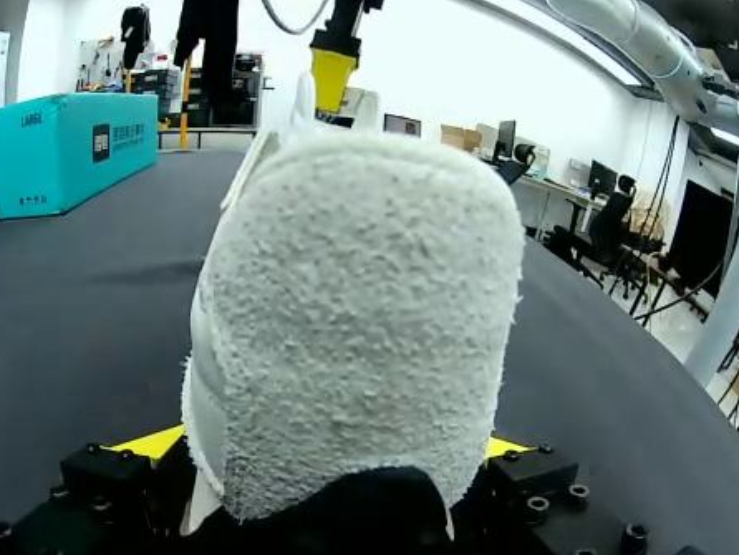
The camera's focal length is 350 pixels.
Which one is closer to the lens, pixel <67, 58> or pixel <141, 366>, in this image? pixel <141, 366>
Say which is more distant from the camera: pixel <608, 365> or pixel <173, 130>. pixel <173, 130>
how far away is pixel <355, 4> from the camera in this shot 0.15 meters
How far into the scene is pixel <426, 67>, counting from the camera? 2.89 meters
If I drew a straight line from pixel <141, 366> to pixel <426, 67>, how long would it be? 3.50 meters
Camera distance of pixel <201, 90>? 2.12 meters
I'm wondering how far pixel <355, 4> is from pixel <608, 365>. 0.31 meters
